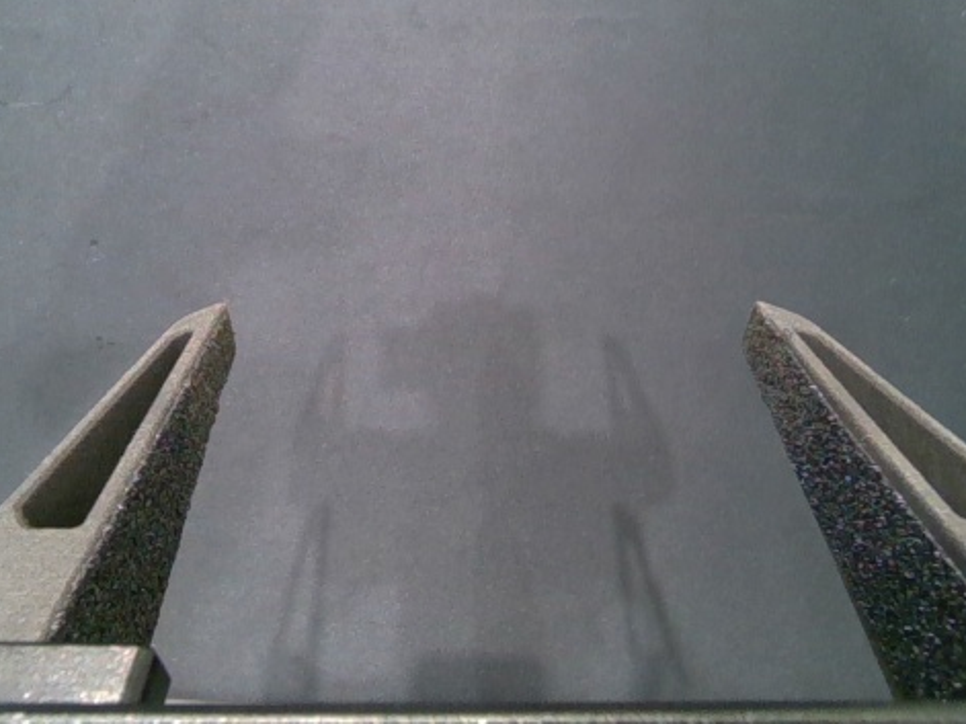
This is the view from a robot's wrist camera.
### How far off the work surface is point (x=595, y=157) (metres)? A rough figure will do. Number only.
0.00

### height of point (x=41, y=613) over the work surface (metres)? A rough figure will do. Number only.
0.16

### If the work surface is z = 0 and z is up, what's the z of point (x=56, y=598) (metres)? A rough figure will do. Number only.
0.16

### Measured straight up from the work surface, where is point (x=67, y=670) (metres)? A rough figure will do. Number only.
0.16

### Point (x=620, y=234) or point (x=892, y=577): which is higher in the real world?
point (x=892, y=577)

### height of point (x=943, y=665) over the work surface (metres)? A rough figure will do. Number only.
0.15

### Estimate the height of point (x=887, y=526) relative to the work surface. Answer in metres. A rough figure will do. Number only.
0.14

